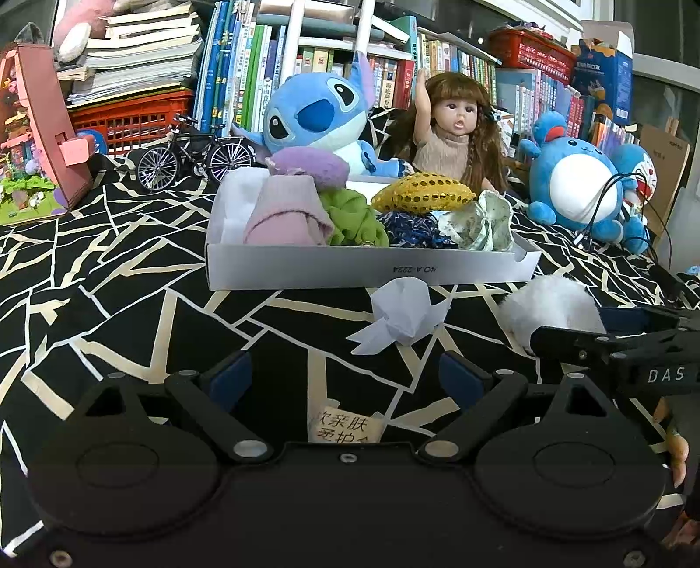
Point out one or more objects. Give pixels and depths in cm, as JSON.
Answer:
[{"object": "model bicycle", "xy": [193, 153], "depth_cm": 41.1}, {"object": "Stitch plush", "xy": [315, 118], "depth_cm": 37.1}, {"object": "green scrunchie", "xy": [355, 216], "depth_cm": 26.2}, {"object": "doll", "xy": [451, 140], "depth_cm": 46.2}, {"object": "white box", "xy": [368, 270], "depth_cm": 23.7}, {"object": "purple pouf", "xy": [311, 166], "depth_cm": 25.5}]

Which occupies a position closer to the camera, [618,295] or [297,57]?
[618,295]

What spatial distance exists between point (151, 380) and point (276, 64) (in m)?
0.489

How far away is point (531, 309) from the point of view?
197 mm

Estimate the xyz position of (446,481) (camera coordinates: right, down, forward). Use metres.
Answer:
(0.018, 0.038, 0.049)

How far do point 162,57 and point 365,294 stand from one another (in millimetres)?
440

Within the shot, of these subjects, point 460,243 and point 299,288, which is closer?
point 299,288

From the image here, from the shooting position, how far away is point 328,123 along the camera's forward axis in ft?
1.247

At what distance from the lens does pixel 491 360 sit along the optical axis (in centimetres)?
19.1

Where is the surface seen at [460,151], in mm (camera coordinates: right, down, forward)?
(177, -196, 470)

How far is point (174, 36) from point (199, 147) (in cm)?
18.4

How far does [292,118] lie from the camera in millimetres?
369

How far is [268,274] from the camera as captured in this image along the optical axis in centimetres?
21.7

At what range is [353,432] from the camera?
12.9 cm

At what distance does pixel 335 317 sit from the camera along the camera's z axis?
0.689 feet

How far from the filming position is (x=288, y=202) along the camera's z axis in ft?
0.728

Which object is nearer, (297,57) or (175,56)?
(175,56)

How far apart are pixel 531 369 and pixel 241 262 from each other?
0.204m
